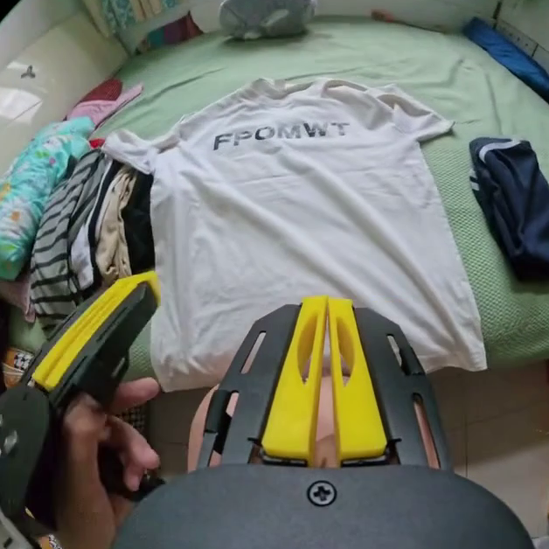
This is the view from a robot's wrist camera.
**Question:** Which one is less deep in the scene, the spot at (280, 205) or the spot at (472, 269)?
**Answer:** The spot at (472, 269)

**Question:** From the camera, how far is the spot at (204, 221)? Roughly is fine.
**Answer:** About 0.44 m

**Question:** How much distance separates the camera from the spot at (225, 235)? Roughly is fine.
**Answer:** About 0.43 m

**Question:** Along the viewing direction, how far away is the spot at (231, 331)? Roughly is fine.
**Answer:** About 0.38 m

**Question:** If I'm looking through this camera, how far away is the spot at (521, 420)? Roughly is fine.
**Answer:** About 0.49 m

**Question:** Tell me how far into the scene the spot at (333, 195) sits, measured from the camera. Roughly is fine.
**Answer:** About 0.41 m

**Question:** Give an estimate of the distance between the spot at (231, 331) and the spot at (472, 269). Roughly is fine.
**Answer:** About 0.40 m

